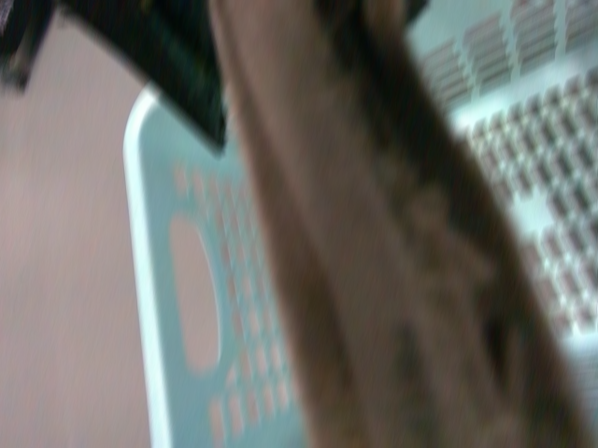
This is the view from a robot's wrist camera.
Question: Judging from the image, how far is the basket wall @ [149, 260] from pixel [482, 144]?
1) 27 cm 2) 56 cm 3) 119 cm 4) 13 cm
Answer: 1

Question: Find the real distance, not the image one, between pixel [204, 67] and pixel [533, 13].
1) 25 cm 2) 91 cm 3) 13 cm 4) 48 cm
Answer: 1

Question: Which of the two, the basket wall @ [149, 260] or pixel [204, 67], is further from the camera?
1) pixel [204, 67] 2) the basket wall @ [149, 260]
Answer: 2

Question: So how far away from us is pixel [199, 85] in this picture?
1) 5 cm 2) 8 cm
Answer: 2

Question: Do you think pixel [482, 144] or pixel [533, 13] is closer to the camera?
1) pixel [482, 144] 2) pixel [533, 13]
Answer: 2

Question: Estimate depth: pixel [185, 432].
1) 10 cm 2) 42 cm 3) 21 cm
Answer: 3

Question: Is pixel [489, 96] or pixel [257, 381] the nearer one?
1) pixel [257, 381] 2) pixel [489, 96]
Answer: 1

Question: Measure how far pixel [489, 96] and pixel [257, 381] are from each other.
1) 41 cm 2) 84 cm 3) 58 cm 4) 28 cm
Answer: 4

